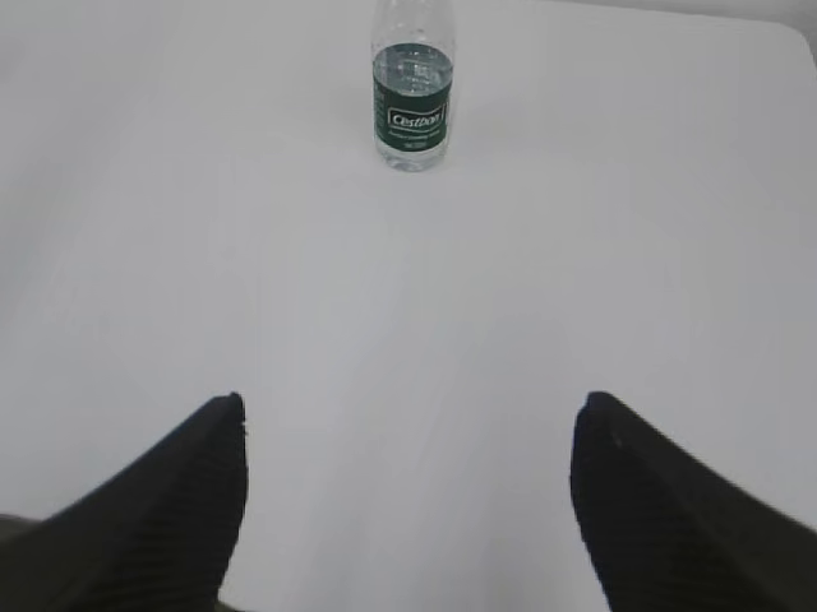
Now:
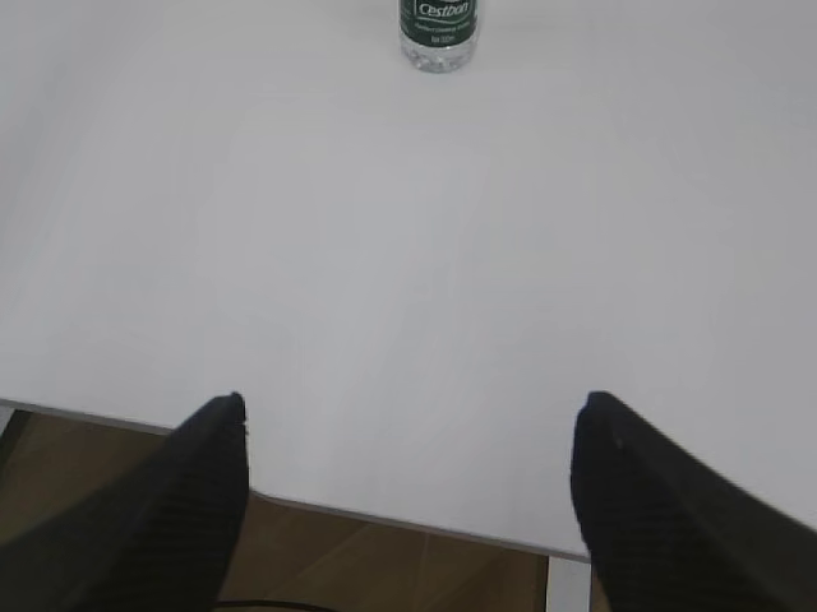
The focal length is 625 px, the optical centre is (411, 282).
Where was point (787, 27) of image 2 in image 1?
[740, 130]
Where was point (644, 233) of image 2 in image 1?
[606, 339]
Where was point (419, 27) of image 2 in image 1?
[393, 134]
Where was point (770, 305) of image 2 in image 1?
[725, 414]
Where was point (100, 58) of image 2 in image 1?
[80, 152]
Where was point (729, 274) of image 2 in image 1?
[686, 382]
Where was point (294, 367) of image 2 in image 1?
[266, 481]
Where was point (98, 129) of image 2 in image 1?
[77, 227]
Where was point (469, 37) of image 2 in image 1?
[440, 142]
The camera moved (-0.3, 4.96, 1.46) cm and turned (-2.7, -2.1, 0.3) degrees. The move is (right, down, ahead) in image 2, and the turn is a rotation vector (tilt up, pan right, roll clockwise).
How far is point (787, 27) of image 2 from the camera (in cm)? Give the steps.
In image 1: (740, 130)
Lens distortion: small
With the camera's turn undone = (740, 130) rotated by (2.7, 2.1, -0.3) degrees = (773, 93)
Shift in y = 93 - 27 = 66 px
Pixels from centre = 93 - 282 = -189 px
Depth = (focal length × move down - pixels from centre × move ahead) / shift = (625 × 4.96 - (-189) × 1.46) / 66 = (3100 - (-275.94)) / 66 = 3375.94 / 66 = 51.2 cm
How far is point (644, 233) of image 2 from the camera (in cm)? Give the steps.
In image 1: (606, 339)
Lens distortion: small
With the camera's turn undone = (606, 339) rotated by (2.7, 2.1, -0.3) degrees = (631, 309)
Shift in y = 309 - 233 = 76 px
Pixels from centre = 309 - 282 = 27 px
Depth = (focal length × move down - pixels from centre × move ahead) / shift = (625 × 4.96 - 27 × 1.46) / 76 = (3100 - 39.42) / 76 = 3060.58 / 76 = 40.3 cm
